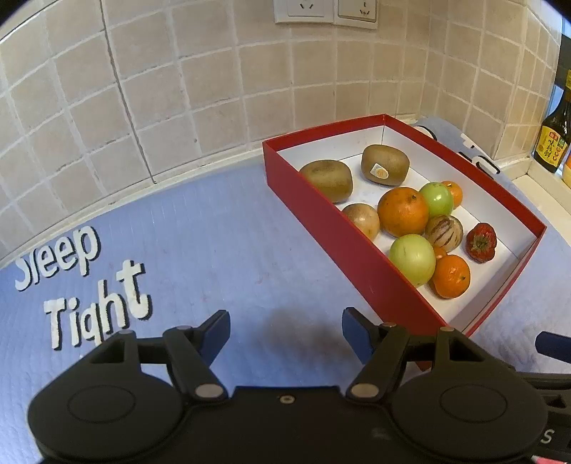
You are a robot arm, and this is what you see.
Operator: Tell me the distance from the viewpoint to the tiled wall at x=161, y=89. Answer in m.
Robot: 0.252 meters or so.
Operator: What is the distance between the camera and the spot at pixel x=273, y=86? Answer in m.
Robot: It's about 0.315 meters away.
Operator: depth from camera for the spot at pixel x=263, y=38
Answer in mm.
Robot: Its depth is about 256 millimeters.
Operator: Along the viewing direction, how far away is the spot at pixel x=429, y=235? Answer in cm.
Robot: Around 24.8 centimeters.
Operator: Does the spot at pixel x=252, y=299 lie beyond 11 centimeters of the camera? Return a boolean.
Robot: True
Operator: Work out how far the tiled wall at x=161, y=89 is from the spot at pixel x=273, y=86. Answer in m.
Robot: approx 0.150 meters
